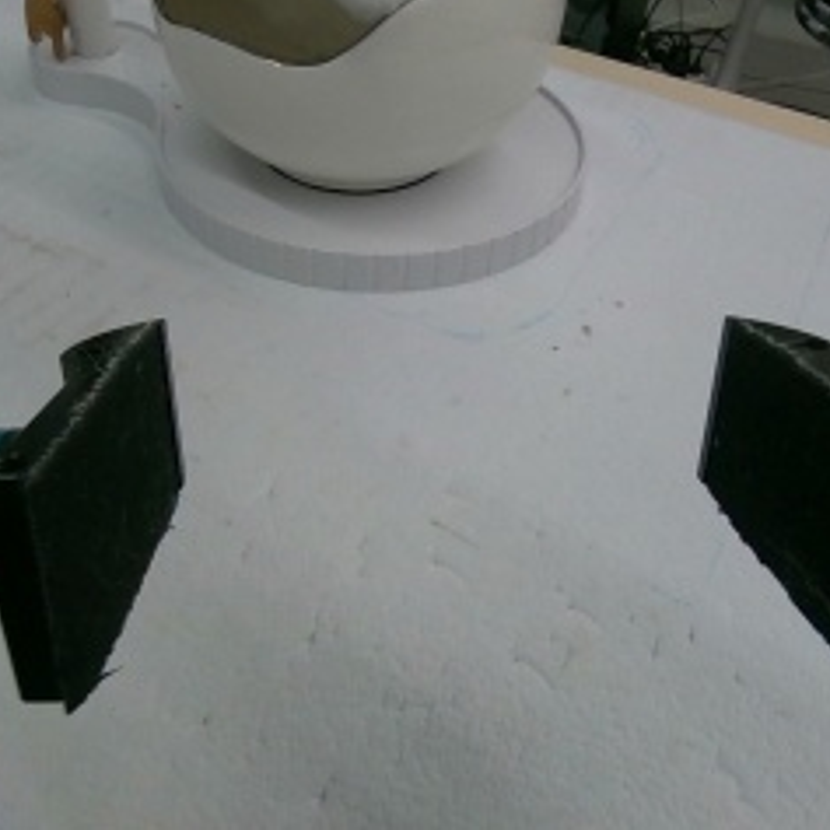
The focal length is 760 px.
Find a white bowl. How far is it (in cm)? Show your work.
Location: (369, 120)
Edge pixels: (191, 101), (537, 83)
Apparent size = sqrt((537 - 191)**2 + (101 - 83)**2) = 346 px
Actual size ~ 11.1 cm
Depth = focal length * actual size / apparent size = 760 * 11.1 / 346 = 24.4 cm
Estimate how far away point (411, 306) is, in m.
0.249
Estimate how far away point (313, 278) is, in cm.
25.3
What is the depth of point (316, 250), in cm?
24.8
